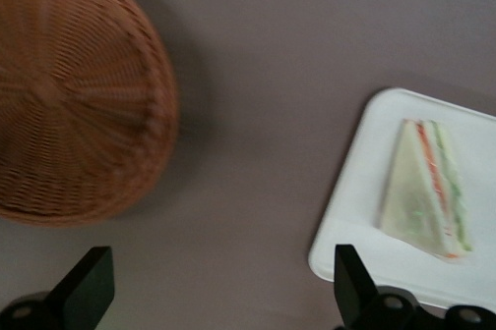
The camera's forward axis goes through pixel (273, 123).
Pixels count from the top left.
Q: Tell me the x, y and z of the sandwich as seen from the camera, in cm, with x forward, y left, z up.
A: (47.2, -18.8, -10.3)
